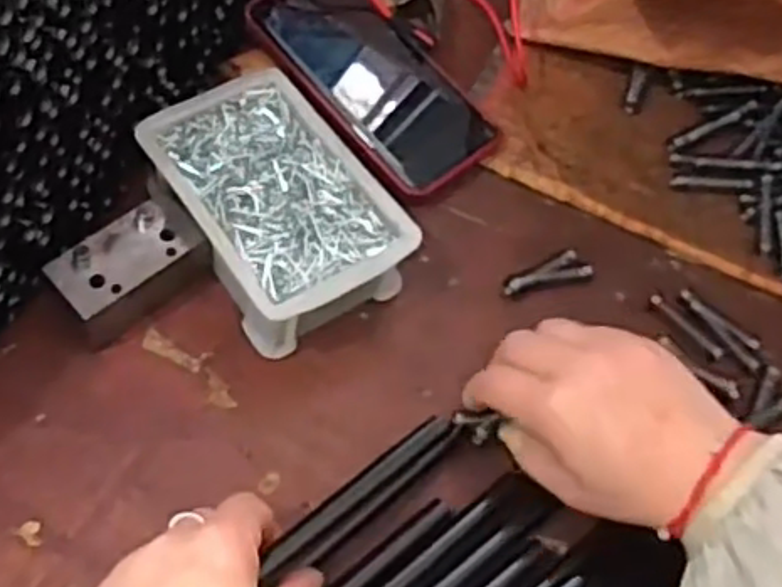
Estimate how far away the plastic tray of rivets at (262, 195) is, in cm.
52.2
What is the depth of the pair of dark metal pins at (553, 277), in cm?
52.8
